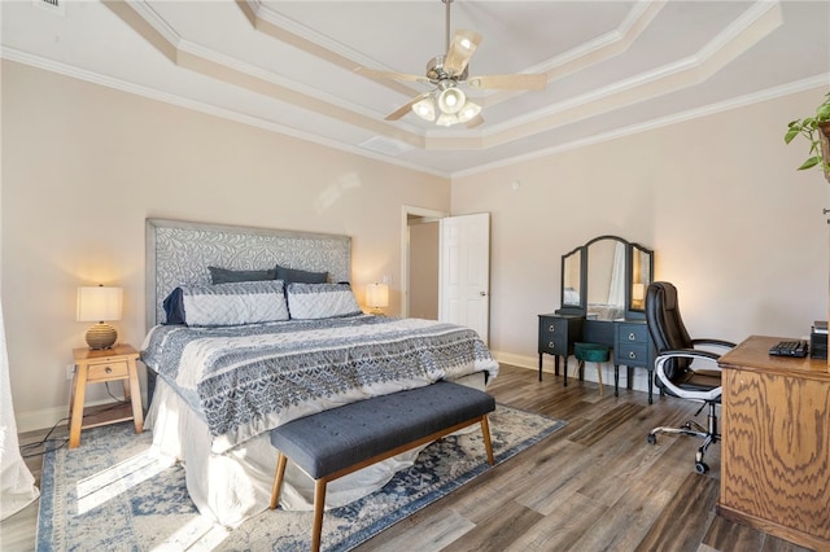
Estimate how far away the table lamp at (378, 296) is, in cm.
453.1
